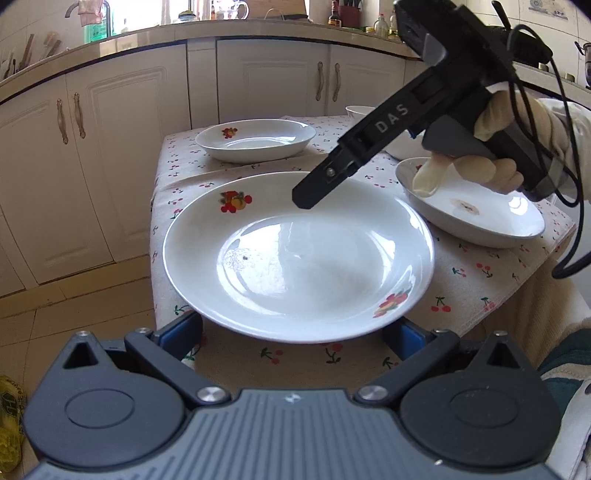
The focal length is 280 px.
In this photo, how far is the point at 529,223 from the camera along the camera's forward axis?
8.36 inches

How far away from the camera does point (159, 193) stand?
29.7 cm

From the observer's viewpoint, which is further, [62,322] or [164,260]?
[62,322]

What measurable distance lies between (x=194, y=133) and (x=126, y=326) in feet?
2.153

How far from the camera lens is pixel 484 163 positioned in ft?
0.468

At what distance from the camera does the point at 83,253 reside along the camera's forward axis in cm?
76.5

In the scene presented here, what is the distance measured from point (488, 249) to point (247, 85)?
78.6cm

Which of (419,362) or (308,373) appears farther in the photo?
(308,373)

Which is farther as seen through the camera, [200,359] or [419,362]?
[200,359]

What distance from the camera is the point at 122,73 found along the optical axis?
0.540 m

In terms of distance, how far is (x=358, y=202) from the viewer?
0.221 metres

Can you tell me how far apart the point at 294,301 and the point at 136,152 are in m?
0.777

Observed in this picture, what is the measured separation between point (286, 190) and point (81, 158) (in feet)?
2.472

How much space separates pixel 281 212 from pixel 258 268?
6.9 centimetres

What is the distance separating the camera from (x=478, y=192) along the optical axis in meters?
0.292

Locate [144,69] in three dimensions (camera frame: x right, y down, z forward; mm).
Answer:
(-413, -496, 565)

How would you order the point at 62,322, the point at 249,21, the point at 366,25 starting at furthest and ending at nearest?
the point at 366,25, the point at 62,322, the point at 249,21

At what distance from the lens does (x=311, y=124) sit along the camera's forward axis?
1.826ft

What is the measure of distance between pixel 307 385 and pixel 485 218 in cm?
26.0

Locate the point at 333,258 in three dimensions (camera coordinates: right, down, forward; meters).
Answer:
(0.028, 0.007, 0.190)

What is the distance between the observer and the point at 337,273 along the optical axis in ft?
0.584

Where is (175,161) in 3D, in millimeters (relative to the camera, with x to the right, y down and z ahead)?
(-178, -132, 380)

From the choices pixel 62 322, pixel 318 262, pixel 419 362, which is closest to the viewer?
pixel 419 362
